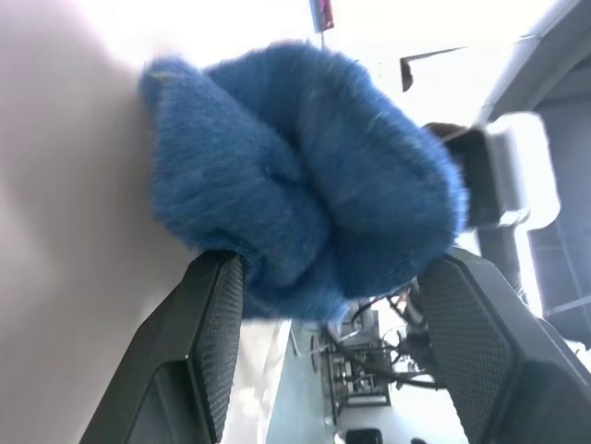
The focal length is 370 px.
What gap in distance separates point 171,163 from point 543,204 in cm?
13.5

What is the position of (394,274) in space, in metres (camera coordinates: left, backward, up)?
(-0.024, -0.089, -0.012)

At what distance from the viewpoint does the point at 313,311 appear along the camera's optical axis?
10.0cm

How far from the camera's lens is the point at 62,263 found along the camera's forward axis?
7.3 centimetres

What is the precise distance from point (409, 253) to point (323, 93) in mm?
42

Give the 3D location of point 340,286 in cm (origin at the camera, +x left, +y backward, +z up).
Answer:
(-1.2, -9.9, -1.7)

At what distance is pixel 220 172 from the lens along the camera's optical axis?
7.8 centimetres

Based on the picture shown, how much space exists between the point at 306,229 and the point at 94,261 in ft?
0.156

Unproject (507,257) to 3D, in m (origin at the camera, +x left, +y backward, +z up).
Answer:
(-0.087, -0.147, -0.014)

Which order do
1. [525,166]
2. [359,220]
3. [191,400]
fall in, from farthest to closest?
1. [525,166]
2. [359,220]
3. [191,400]

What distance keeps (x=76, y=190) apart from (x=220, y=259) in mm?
33

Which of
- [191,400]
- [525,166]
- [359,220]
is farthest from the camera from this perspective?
[525,166]

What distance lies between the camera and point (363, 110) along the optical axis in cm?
7.7

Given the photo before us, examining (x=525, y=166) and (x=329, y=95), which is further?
(x=525, y=166)

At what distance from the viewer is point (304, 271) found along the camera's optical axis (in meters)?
0.094

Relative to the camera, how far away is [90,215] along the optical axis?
3.06 inches

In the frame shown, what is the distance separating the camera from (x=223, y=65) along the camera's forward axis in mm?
94

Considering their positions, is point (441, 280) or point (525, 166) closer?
point (441, 280)

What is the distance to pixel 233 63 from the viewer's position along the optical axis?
93 millimetres

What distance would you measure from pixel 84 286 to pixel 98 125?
36mm

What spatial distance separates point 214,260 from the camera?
0.080 meters

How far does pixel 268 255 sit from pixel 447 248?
0.135 ft

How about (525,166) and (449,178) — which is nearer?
(449,178)
